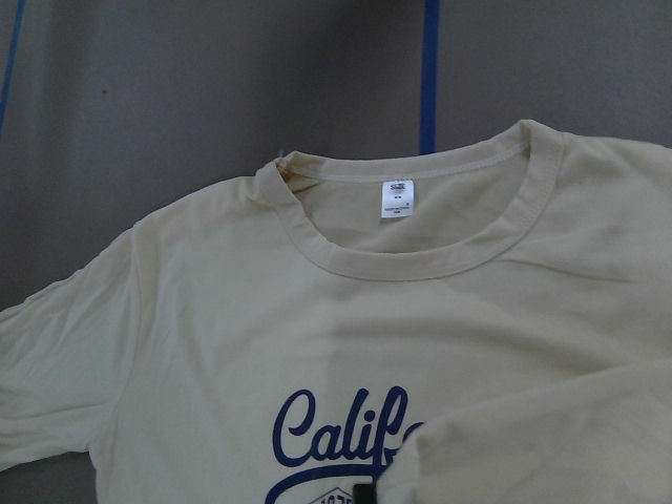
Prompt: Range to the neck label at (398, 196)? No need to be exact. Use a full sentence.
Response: The distance between the lens and the neck label at (398, 196) is 32 cm.

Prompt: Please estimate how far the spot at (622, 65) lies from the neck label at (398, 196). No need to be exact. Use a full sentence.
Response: Measured point to point, the spot at (622, 65) and the neck label at (398, 196) are 15 cm apart.

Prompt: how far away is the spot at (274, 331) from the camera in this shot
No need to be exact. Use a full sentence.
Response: From the look of it, the spot at (274, 331) is 33 cm from the camera.

